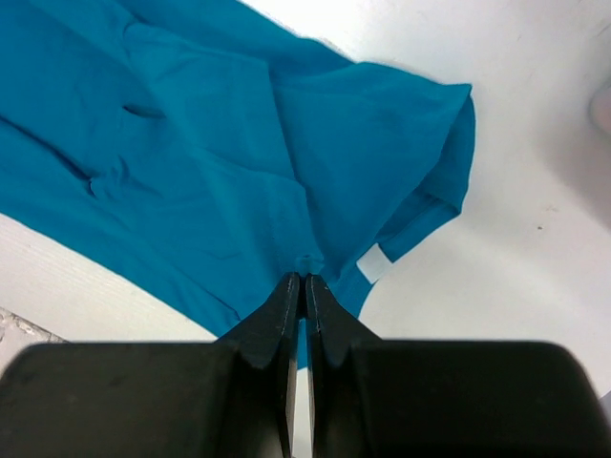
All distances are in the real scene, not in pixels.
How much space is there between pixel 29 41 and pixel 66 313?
0.762 feet

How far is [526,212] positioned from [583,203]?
0.043 meters

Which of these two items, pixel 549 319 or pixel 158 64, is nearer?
pixel 158 64

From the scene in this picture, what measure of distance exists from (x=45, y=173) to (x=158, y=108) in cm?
11.0

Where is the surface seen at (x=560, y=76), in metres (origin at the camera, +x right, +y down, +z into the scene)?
(0.180, -0.105, 0.259)

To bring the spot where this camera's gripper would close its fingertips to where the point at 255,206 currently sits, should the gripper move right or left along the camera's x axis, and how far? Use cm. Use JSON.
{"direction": "left", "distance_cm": 3.3}

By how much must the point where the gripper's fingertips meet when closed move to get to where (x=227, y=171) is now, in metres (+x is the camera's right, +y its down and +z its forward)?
(-0.052, -0.060, 0.115)

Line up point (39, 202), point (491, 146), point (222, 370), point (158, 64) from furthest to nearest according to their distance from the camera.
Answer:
point (39, 202), point (491, 146), point (158, 64), point (222, 370)

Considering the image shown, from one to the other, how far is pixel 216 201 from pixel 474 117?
196mm

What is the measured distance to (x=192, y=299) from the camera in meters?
0.333

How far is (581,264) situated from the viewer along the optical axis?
0.308 m

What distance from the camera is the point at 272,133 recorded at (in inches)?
10.30

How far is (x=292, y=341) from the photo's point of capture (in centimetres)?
8.1

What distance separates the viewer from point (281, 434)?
2.62 inches

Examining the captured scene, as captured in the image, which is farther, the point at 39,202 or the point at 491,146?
the point at 39,202

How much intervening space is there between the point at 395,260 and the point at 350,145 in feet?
0.344

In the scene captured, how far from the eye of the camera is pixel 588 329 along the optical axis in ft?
1.083

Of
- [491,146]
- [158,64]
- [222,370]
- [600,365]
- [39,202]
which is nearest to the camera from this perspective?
[222,370]

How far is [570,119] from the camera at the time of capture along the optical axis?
26.9 cm

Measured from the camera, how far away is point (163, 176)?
0.296m

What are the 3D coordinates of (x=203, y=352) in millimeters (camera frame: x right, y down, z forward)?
(-9, 11, 33)

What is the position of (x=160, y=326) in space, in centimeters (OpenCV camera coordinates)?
(-13.3, 9.3, 35.2)

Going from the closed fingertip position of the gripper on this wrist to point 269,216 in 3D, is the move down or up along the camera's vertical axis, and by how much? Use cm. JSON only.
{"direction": "up", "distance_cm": 2.9}

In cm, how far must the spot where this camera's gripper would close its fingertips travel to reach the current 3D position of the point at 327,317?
5.4

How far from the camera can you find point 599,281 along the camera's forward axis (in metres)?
0.313

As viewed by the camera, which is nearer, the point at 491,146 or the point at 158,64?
the point at 158,64

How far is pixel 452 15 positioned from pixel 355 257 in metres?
0.183
